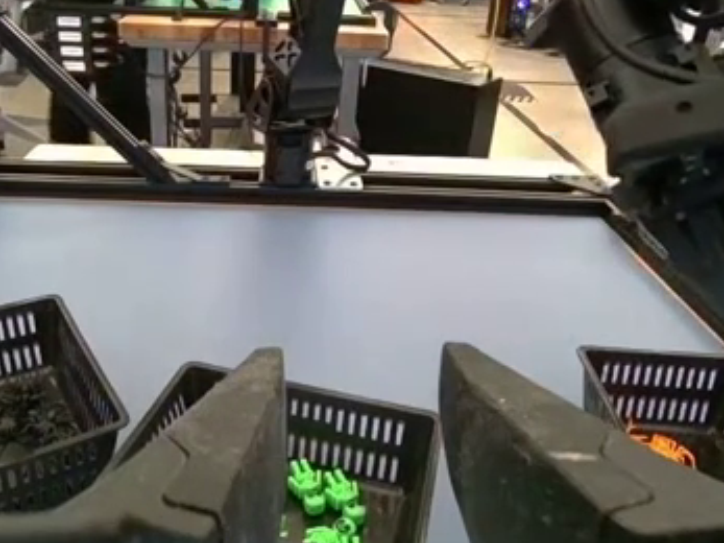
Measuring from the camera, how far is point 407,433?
38.5 centimetres

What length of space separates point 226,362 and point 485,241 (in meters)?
0.338

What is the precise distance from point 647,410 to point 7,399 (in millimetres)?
424

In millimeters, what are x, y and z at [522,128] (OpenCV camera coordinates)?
(889, -803, 3904)

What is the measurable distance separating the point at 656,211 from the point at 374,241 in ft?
1.237

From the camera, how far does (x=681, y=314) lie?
62.2 cm

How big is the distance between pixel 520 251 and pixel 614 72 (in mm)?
353

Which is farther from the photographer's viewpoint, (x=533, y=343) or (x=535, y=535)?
(x=533, y=343)

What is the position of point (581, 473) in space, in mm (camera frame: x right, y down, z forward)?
(21, 19, 67)

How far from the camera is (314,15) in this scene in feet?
2.148

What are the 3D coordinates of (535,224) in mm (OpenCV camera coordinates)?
(190, -52, 776)

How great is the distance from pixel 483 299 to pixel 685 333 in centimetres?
16.6

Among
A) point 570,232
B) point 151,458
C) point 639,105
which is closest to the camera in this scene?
point 151,458

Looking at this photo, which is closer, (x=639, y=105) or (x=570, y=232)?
(x=639, y=105)

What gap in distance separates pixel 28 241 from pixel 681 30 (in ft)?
1.870

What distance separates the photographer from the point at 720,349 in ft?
1.893

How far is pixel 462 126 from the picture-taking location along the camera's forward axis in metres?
2.695

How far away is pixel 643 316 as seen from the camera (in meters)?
0.612

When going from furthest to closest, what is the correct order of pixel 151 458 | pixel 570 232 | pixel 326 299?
pixel 570 232 > pixel 326 299 > pixel 151 458

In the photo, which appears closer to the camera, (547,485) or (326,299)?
(547,485)

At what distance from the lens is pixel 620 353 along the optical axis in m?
0.456

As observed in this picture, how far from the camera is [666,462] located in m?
0.070

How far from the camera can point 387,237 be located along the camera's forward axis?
711 millimetres
